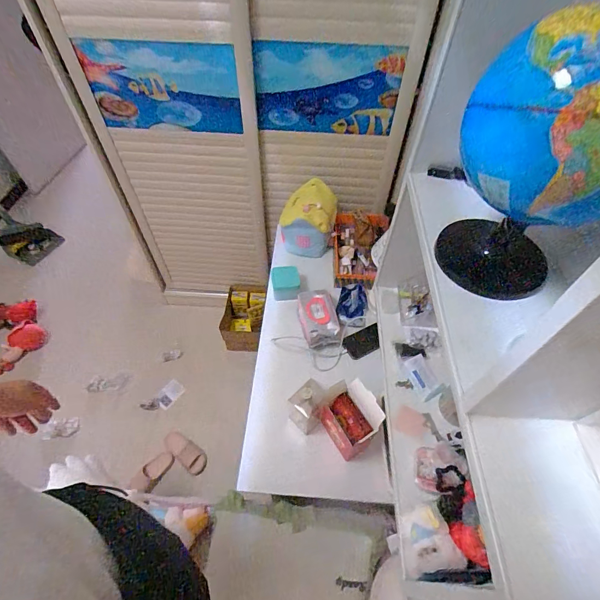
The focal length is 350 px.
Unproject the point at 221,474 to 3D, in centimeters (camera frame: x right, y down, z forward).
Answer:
(-40.7, 90.7, 181.2)

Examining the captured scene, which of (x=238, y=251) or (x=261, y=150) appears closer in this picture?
(x=261, y=150)

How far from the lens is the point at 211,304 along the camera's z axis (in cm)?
247.0

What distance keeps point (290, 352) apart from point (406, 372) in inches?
19.16

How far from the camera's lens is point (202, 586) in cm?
41.7

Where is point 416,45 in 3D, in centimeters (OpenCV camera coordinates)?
(40.2, -87.8, 120.4)

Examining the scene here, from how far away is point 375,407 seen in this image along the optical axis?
34.04 inches

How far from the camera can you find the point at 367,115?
56.22 inches

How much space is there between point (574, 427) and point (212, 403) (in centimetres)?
198.8

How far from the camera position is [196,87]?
1289mm

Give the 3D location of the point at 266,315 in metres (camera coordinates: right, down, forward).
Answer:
(-0.120, 0.055, 1.245)

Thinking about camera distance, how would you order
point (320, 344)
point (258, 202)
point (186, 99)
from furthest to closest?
point (258, 202)
point (186, 99)
point (320, 344)

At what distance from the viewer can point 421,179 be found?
66.9 cm

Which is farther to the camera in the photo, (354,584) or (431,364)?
(354,584)

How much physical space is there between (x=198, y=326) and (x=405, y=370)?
190.1 centimetres

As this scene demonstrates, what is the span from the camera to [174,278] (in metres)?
2.381

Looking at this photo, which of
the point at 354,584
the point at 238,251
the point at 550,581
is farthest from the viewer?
the point at 238,251

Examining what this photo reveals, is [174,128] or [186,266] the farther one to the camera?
[186,266]

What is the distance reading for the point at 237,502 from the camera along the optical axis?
1085 mm

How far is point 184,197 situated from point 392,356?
4.654 feet

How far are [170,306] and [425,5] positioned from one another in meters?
2.115

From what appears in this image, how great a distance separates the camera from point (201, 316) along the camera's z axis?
8.066 ft

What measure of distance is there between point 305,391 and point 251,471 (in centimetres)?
27.8
